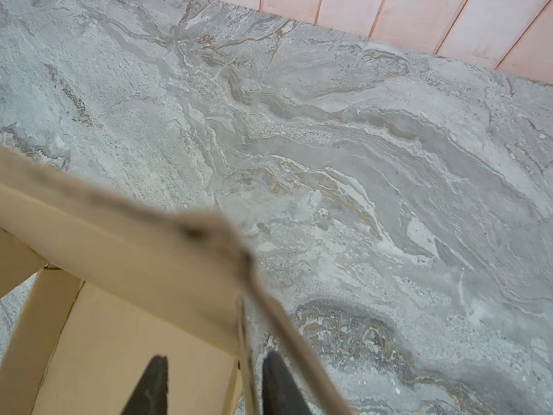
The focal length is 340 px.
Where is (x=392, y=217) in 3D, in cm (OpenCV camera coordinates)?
(10.6, 0.7, 35.1)

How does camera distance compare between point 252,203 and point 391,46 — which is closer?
point 252,203

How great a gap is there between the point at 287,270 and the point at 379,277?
0.080 meters

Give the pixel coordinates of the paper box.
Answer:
[109, 406]

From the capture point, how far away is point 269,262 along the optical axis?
0.324 meters

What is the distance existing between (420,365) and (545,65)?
0.333m

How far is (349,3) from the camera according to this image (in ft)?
1.356

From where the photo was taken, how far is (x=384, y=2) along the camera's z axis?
0.402m

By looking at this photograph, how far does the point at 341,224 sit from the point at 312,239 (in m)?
0.031

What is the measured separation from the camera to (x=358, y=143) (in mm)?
377

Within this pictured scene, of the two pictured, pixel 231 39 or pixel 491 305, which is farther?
pixel 231 39

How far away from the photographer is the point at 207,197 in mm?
341

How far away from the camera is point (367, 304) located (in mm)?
319

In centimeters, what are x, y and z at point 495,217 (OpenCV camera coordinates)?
(19.7, 0.6, 36.0)

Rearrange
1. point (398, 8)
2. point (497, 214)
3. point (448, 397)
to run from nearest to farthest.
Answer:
point (448, 397) → point (497, 214) → point (398, 8)

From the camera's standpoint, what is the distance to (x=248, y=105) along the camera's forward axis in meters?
0.385

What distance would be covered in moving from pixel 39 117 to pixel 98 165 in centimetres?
10.6

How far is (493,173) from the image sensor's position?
37.7 cm
